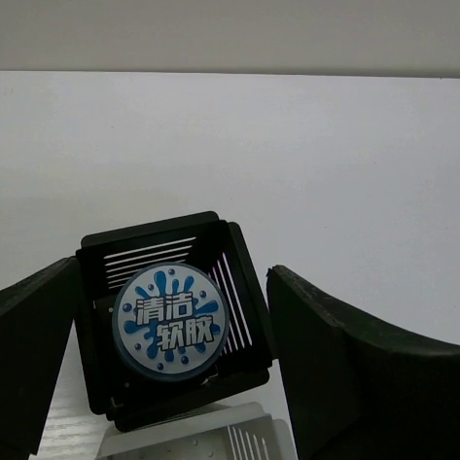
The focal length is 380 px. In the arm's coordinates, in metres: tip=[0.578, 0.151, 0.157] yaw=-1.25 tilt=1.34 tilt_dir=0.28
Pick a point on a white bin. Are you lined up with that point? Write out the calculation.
White bin: at (213, 442)
Going straight down, the gripper lands at: (159, 311)
Gap right in the image: about 0.042 m
Gap up in the image: about -0.066 m
Image right, in the arm's axes = (cos(yaw), sin(yaw)) = (cos(-1.25), sin(-1.25)) = (0.315, -0.949)
Image up, in the arm's axes = (-sin(yaw), cos(yaw)) = (0.949, 0.315)
Move = gap right * image right + gap up * image up = 0.042 * (0.315, -0.949) + (-0.066) * (0.949, 0.315) = (-0.049, -0.061) m
Target = tip + move = (0.578, 0.151) + (-0.049, -0.061) = (0.529, 0.090) m
Distance to move = sqrt((-0.049)^2 + (-0.061)^2) = 0.078 m
Lined up (within 0.02 m)? 0.078 >= 0.02, so no
